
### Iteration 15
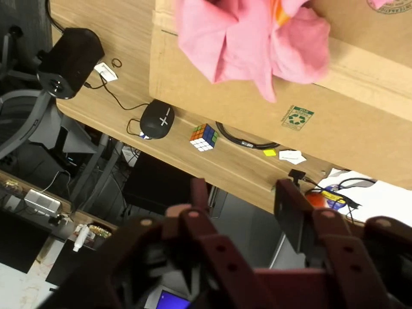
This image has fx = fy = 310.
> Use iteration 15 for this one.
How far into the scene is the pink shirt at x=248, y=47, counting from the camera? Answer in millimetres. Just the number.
363

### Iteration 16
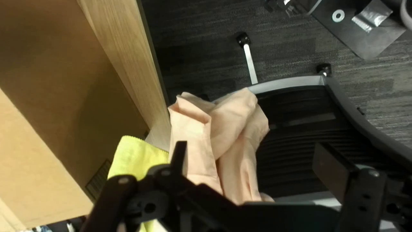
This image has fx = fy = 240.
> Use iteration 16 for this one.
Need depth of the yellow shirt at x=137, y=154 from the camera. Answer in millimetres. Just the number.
318

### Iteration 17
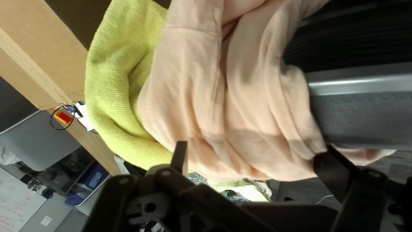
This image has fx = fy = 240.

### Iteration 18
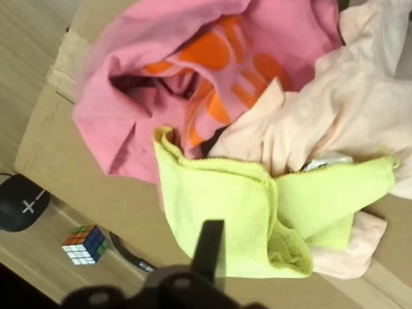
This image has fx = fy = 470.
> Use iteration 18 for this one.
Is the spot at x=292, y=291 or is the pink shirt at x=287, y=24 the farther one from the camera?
spot at x=292, y=291
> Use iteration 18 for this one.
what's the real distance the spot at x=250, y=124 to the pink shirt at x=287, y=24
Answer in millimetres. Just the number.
82
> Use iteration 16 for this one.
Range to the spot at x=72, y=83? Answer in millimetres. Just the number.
410
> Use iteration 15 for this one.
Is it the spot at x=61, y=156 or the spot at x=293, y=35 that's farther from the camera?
spot at x=61, y=156
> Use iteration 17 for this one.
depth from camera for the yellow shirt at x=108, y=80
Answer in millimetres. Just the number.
206
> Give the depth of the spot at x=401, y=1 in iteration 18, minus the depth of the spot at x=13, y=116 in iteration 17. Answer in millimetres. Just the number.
-1033
